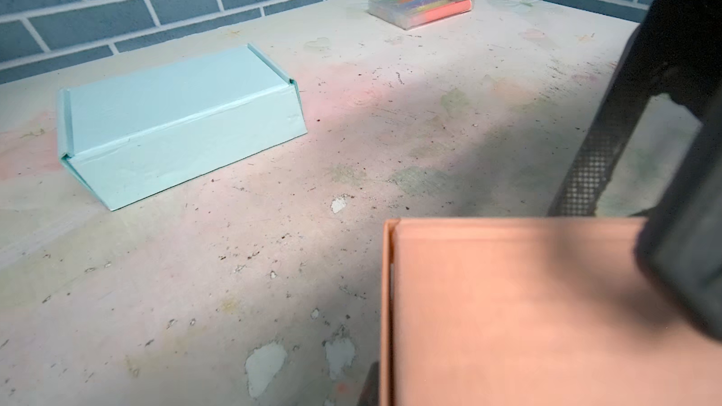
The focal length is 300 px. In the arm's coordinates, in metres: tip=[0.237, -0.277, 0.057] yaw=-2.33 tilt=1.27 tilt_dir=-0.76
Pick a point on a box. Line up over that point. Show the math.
Box: at (156, 125)
Where the gripper would land: (389, 375)
Error right in the picture ≈ -0.158 m
Error up in the picture ≈ 0.149 m
Picture right, in the arm's axes = (cos(yaw), sin(yaw)) = (cos(-2.33), sin(-2.33)) = (-0.688, -0.725)
Picture up, in the arm's axes = (-sin(yaw), cos(yaw)) = (0.725, -0.688)
Move = error right × picture right + error up × picture up = -0.158 × (-0.688, -0.725) + 0.149 × (0.725, -0.688) = (0.217, 0.012) m
New position = tip + move = (0.237, -0.277) + (0.217, 0.012) = (0.454, -0.265) m
Length of the move = √(0.217² + 0.012²) = 0.217 m
Lined up to begin with (within 0.02 m)? 0.217 ≥ 0.02, so no
